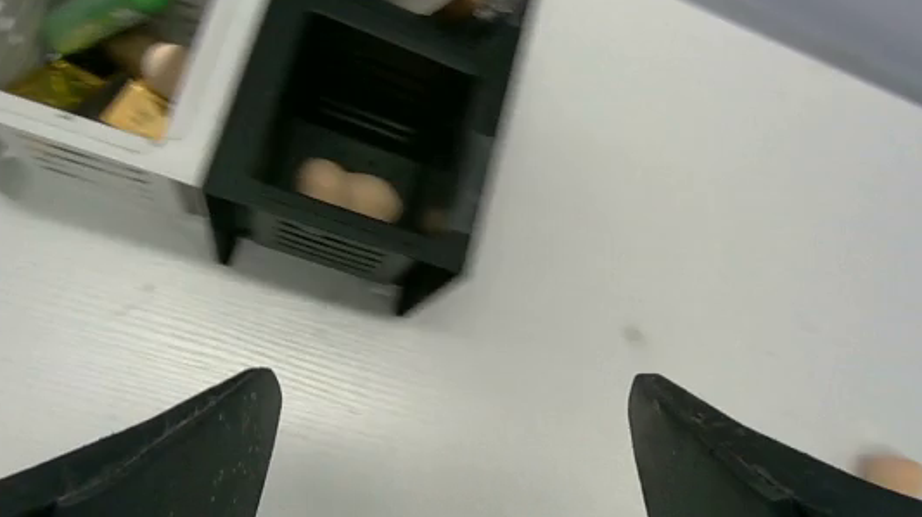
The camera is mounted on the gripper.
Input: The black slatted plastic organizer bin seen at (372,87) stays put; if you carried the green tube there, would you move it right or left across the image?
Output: Right.
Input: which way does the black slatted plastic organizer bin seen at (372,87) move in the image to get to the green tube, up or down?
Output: Up.
